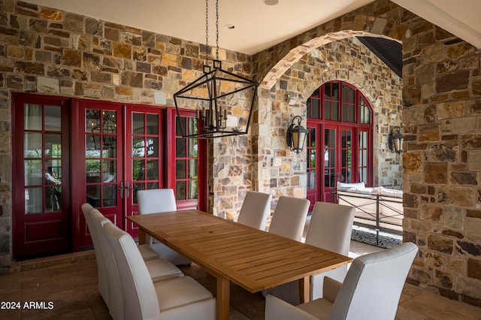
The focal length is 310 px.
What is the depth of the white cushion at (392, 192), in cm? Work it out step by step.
Edges: (379, 190), (403, 194)
Physical size ≈ 33.6 cm
Size in pixels = √((403 - 379)² + (194 - 190)²) = 24 px
Depth = focal length × physical size / size in pixels = 310 × 33.6 / 24 = 434.0 cm
